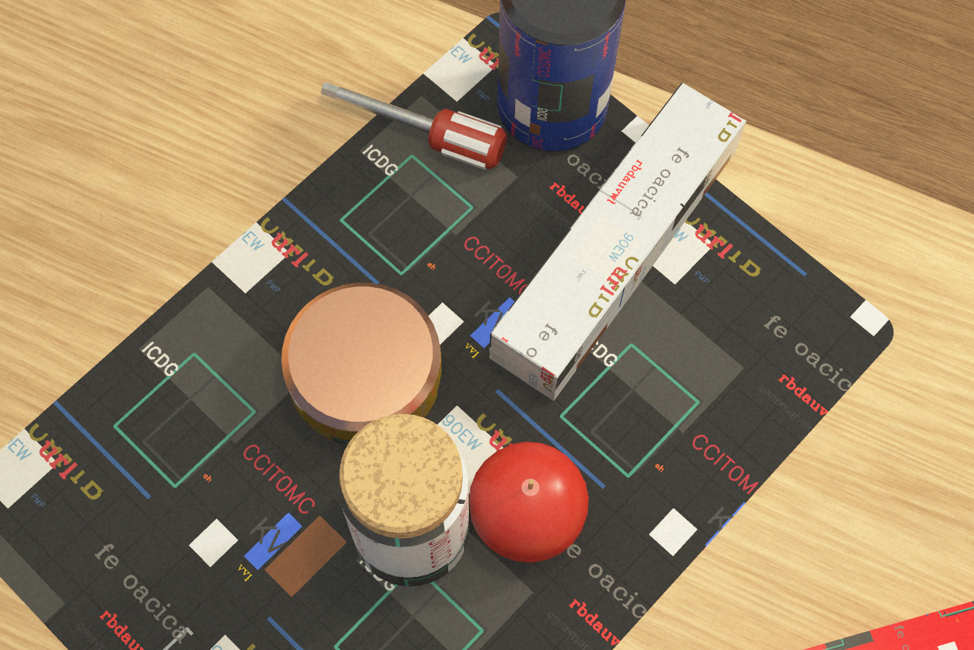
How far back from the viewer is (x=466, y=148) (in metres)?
0.823

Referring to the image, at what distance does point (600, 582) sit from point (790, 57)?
3.886ft

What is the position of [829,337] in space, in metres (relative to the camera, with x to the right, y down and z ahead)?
(0.193, 0.007, 0.805)

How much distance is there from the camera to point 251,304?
0.810m

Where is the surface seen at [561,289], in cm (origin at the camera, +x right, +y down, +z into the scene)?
(4.0, -1.9, 77.2)

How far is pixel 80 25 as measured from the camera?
878mm

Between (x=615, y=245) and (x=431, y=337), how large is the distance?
4.44 inches

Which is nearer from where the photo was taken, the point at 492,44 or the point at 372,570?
the point at 372,570

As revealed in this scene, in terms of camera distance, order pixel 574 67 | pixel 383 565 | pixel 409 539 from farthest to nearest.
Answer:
pixel 574 67 → pixel 383 565 → pixel 409 539

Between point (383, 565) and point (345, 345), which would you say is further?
point (345, 345)

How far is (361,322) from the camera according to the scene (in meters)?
0.769

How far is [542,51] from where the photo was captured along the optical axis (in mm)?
746

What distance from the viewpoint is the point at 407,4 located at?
885mm

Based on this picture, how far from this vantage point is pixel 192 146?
0.847 meters

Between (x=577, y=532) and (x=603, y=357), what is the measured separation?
114 millimetres

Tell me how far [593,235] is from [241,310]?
20.2cm

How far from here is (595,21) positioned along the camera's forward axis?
737 mm

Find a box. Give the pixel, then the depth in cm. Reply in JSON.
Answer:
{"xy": [615, 241], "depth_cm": 78.3}

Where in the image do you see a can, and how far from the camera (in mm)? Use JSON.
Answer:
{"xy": [556, 68], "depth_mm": 759}
